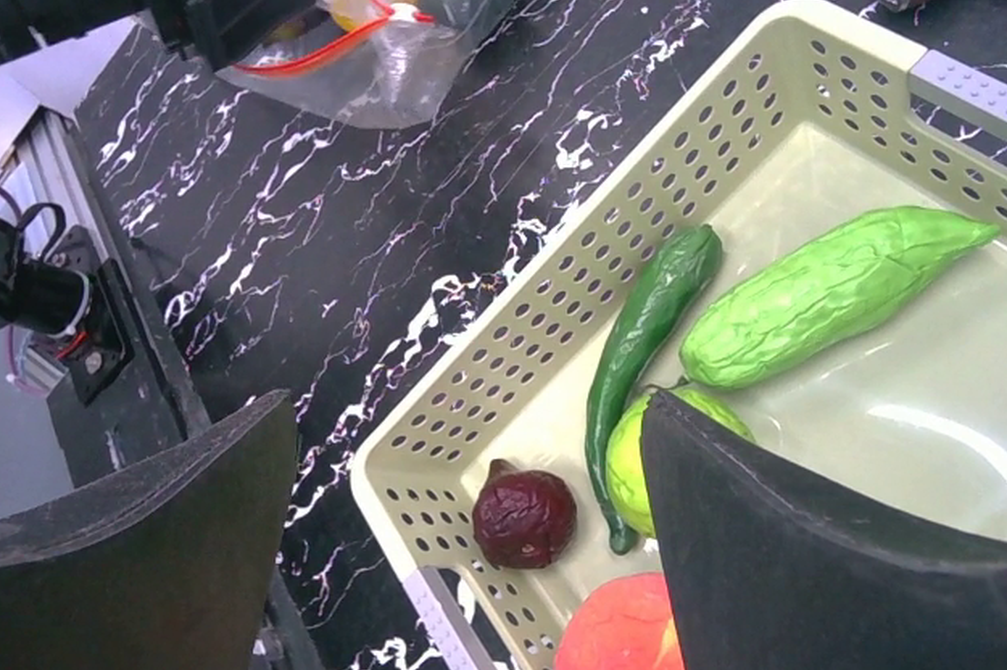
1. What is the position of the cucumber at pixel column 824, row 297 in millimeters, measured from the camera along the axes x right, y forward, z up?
142, 284, 7
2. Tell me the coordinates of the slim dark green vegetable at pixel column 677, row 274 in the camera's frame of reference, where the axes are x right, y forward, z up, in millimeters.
96, 334, 18
